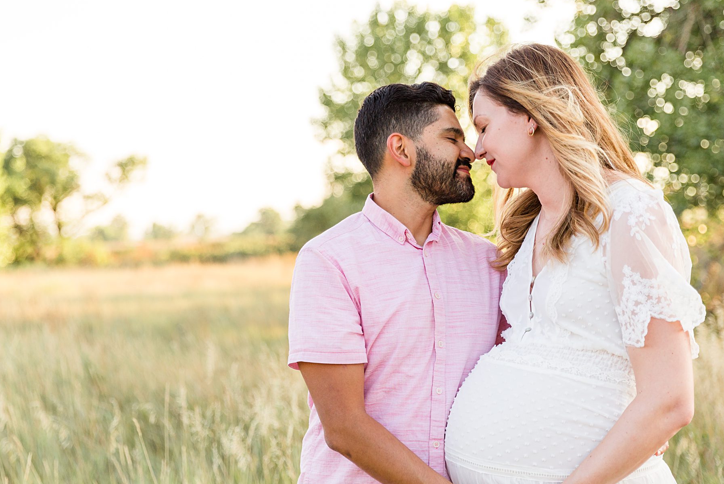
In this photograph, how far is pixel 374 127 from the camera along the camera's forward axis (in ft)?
8.06

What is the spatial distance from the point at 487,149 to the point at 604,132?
419 millimetres

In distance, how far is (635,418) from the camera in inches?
70.3

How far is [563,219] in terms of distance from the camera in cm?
211

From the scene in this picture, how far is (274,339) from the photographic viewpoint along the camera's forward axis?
780cm

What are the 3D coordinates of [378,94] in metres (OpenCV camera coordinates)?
(0.07, -0.60, 2.49)

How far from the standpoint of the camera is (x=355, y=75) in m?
14.8

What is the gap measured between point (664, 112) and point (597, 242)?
15.2ft

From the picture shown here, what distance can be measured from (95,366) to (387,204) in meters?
4.50

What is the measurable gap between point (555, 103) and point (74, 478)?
3818 millimetres

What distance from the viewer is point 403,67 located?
14693mm

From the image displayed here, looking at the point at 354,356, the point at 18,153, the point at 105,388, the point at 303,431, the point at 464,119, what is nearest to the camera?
the point at 354,356

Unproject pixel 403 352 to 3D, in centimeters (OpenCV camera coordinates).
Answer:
(14, 39, 217)

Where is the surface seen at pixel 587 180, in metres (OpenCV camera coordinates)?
(0.74, -0.20, 2.05)

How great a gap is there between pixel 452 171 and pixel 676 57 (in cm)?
451

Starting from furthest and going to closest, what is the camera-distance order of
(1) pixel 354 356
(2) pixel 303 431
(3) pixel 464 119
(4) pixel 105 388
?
1. (3) pixel 464 119
2. (4) pixel 105 388
3. (2) pixel 303 431
4. (1) pixel 354 356

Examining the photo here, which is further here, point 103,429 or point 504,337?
point 103,429

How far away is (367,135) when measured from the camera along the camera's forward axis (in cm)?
249

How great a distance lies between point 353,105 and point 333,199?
6.35 m

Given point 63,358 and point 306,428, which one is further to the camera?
point 63,358

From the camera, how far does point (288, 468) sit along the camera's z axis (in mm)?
3775

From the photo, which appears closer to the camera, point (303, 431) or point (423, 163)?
point (423, 163)

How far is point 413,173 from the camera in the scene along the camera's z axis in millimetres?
2380
